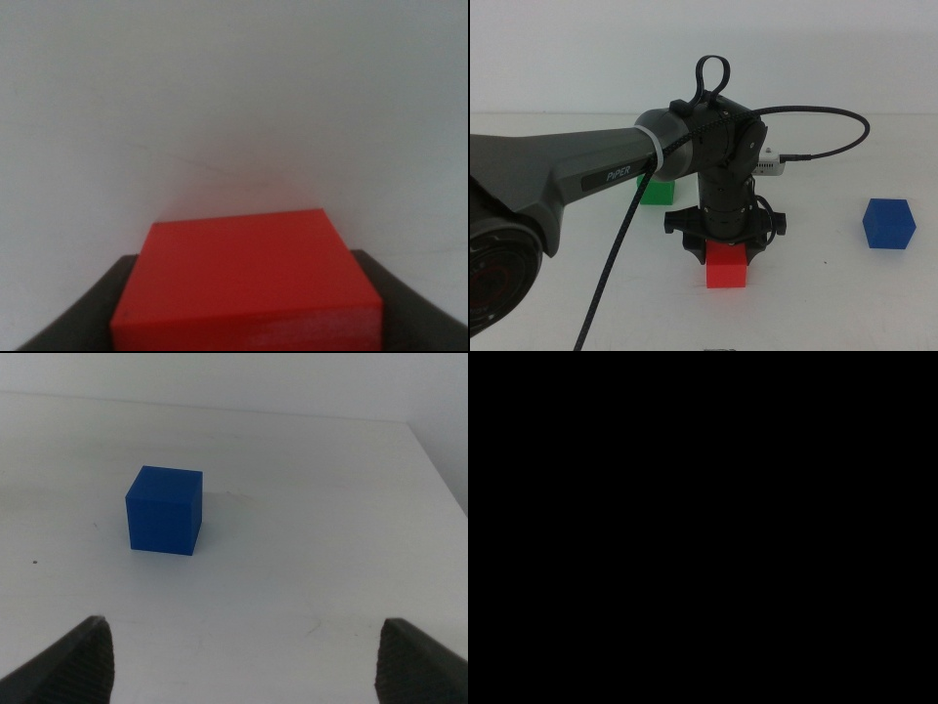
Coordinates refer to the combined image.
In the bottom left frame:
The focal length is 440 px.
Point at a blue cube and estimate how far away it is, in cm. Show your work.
Position in the image: (164, 510)
Endpoints: (159, 552), (167, 467)
Size in pixels = sqrt((167 - 159)**2 + (552 - 467)**2) = 85 px
Physical size ~ 7.2 cm
Depth = focal length * physical size / size in pixels = 440 * 7.2 / 85 = 37.3 cm
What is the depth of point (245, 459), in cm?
51.3
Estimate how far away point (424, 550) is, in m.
0.396
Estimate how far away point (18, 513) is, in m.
0.398
